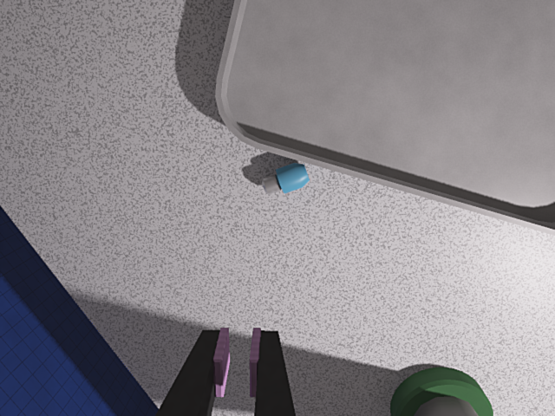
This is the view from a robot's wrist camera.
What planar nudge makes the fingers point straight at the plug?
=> 1.7 centimetres right, 0.2 centimetres up
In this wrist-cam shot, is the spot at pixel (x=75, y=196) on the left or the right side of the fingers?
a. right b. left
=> b. left
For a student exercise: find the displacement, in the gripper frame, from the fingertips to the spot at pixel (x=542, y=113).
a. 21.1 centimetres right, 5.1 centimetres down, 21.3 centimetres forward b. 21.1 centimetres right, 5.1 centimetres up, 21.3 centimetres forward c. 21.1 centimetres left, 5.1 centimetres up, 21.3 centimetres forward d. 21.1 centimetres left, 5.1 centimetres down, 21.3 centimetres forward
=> b. 21.1 centimetres right, 5.1 centimetres up, 21.3 centimetres forward
